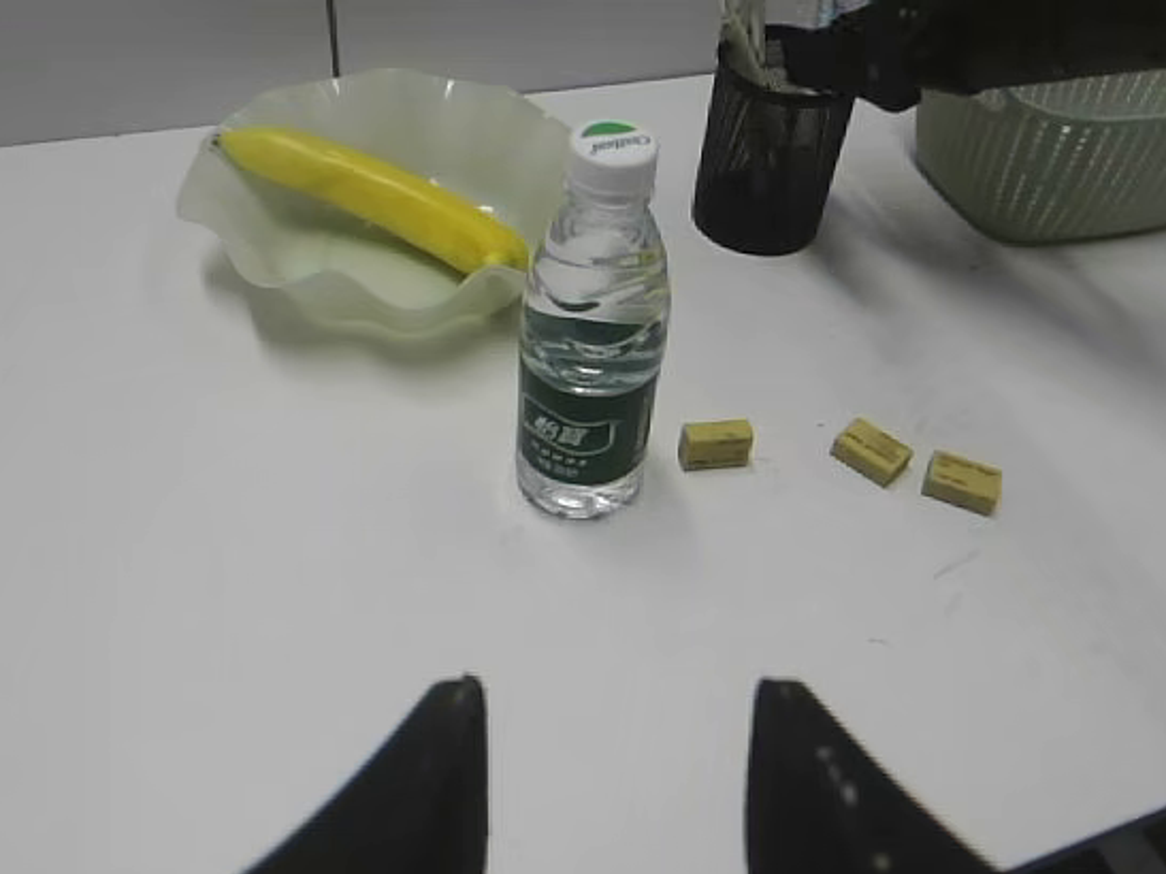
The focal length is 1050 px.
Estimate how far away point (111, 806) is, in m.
0.360
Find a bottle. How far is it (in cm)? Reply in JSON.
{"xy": [593, 342], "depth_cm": 39.2}
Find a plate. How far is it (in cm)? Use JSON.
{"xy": [425, 96], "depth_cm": 61.1}
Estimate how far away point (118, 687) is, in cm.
39.1
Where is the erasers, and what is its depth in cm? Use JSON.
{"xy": [870, 448], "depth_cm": 49.4}
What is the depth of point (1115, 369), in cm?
56.8
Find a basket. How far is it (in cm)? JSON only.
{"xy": [1081, 160], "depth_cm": 58.7}
